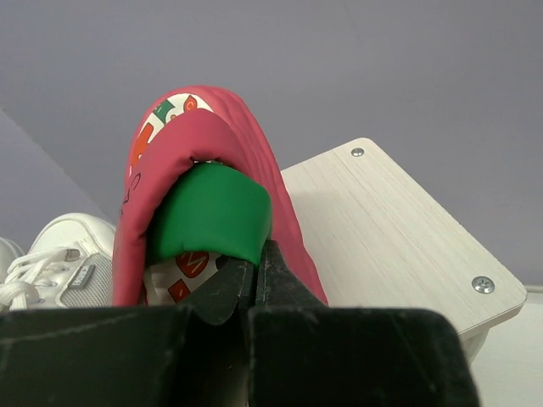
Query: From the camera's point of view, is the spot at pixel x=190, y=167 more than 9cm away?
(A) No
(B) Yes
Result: B
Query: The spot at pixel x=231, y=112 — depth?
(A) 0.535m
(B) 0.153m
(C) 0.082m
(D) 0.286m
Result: B
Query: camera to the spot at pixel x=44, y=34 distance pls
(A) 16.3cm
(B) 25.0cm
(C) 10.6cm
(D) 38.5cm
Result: D
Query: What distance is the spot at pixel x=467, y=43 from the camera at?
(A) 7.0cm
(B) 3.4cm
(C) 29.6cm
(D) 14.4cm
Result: C
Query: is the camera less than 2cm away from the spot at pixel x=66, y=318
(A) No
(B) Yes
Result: A
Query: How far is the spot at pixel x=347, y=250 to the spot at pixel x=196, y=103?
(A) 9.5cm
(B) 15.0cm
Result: B
